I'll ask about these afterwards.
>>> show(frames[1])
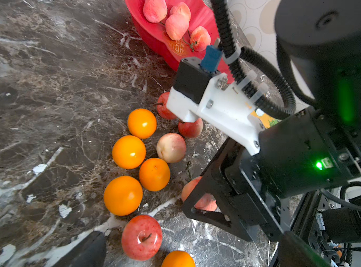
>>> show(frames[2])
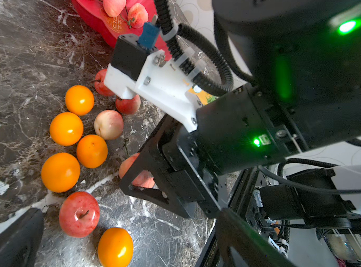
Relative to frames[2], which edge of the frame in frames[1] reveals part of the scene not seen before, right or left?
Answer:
left
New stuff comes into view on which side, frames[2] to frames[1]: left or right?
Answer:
left
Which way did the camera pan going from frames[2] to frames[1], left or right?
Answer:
left
